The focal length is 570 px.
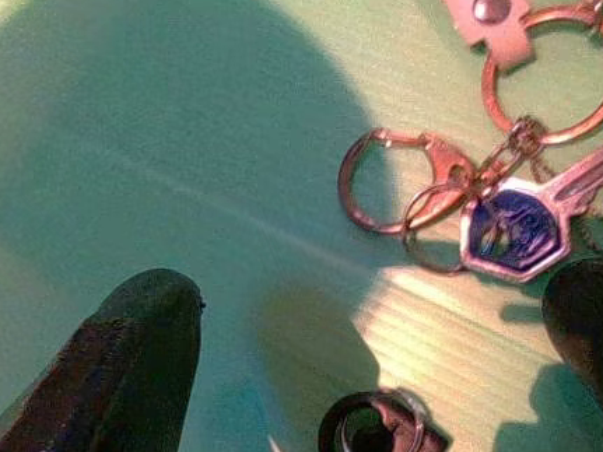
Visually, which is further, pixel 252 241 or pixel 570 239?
pixel 252 241

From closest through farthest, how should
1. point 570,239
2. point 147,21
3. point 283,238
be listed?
1. point 570,239
2. point 283,238
3. point 147,21

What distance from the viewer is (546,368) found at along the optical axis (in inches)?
4.16

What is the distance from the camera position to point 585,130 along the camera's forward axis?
111 millimetres

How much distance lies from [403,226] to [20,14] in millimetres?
134

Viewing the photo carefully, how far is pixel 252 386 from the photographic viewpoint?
0.404 feet

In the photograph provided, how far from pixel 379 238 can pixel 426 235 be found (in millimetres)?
10

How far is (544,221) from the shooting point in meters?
0.109

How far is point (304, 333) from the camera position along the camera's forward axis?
122 mm

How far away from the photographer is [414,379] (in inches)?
4.42

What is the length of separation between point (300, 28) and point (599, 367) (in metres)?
0.102

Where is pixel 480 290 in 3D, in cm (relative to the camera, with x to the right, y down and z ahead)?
(3.7, 1.3, 11.3)

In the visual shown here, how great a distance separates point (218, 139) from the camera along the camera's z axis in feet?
0.465

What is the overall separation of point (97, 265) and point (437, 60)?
9.5 centimetres

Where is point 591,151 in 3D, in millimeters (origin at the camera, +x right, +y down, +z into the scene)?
(59, -15, 112)

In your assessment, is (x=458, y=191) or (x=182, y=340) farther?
(x=458, y=191)

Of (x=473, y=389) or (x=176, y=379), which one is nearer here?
(x=176, y=379)

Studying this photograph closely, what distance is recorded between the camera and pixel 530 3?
0.121 meters

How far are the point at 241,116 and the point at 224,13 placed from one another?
30 millimetres

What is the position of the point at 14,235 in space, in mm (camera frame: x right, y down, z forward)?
(-75, 3, 155)

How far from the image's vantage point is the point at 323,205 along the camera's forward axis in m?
0.129

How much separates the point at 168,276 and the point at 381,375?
4.8cm

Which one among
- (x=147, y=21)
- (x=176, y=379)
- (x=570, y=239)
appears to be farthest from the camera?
(x=147, y=21)
